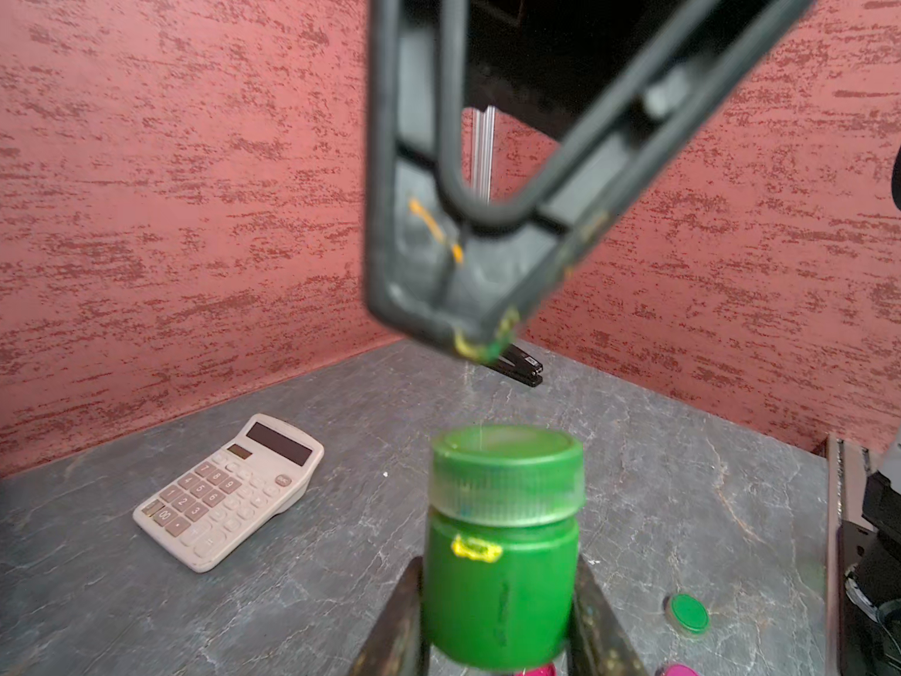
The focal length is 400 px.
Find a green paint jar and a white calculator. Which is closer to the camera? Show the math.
Green paint jar: pixel (508, 473), depth: about 6.9 cm
White calculator: pixel (250, 480), depth: about 41.4 cm
Depths: 6.9 < 41.4
Closer to the camera: green paint jar
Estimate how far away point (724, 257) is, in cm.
64.8
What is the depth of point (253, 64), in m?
0.51
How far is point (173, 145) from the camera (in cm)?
47.6
